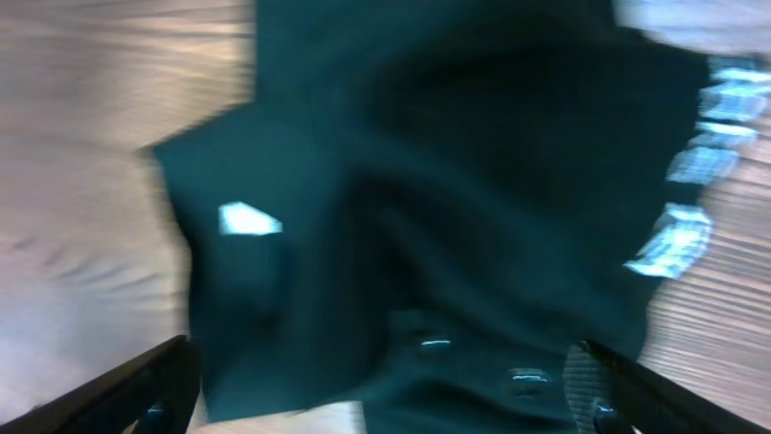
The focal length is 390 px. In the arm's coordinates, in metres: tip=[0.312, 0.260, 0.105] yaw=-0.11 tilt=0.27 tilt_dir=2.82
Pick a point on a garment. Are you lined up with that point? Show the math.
Garment: at (451, 146)
Spot straight below the gripper: (441, 204)
Gap right in the image: about 0.003 m
Gap up in the image: about 0.029 m
Image right, in the arm's axes = (cos(yaw), sin(yaw)) = (cos(-0.11), sin(-0.11)) = (0.994, -0.110)
Image up, in the arm's axes = (-sin(yaw), cos(yaw)) = (0.110, 0.994)
Move = gap right * image right + gap up * image up = 0.003 * (0.994, -0.110) + 0.029 * (0.110, 0.994) = (0.006, 0.028) m
New position = tip + move = (0.312, 0.260) + (0.006, 0.028) = (0.318, 0.288) m
Distance to move = sqrt(0.006^2 + 0.028^2) = 0.029 m
Lined up (within 0.02 m)? 0.029 >= 0.02, so no
